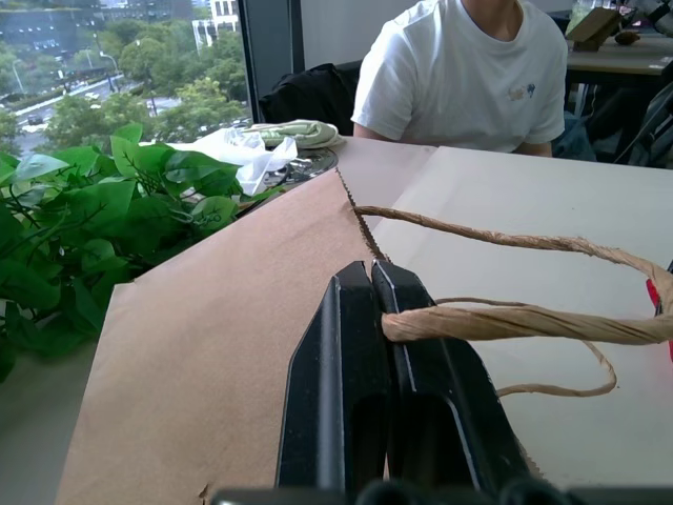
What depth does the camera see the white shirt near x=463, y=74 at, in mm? 835
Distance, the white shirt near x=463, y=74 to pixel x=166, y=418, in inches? 34.7
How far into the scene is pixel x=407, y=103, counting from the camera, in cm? 83.5
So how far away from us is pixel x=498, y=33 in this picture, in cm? 83.2
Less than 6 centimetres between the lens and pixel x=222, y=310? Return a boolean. false
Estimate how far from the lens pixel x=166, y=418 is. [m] 0.124
